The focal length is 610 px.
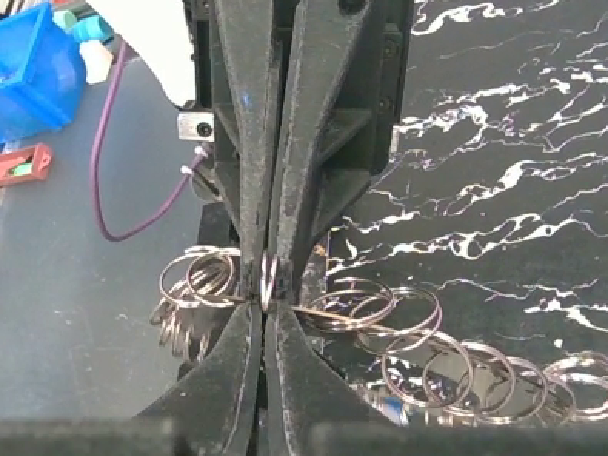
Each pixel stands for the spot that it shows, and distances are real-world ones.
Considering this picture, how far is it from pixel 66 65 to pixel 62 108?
70 millimetres

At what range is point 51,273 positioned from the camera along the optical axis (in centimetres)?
75.4

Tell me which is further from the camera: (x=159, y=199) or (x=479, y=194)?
(x=159, y=199)

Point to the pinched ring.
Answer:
(268, 279)

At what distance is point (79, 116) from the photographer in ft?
2.93

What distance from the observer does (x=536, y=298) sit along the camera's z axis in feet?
1.62

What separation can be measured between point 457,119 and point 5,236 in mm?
631

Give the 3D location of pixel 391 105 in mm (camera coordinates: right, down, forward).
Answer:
(29, -41, 203)

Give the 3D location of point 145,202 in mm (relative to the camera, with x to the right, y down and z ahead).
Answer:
(-197, -32, 742)

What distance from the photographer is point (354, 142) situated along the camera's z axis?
0.20m

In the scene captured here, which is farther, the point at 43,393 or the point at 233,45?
the point at 43,393

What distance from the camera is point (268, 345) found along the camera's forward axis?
11.2 cm

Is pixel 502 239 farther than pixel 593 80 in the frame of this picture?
No

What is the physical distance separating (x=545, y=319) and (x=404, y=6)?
0.35 m

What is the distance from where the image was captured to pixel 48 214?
81.4cm

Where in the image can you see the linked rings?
[471,372]

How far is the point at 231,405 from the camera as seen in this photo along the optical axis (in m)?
0.08

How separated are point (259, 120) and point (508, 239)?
0.41 metres

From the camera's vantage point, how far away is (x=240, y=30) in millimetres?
164
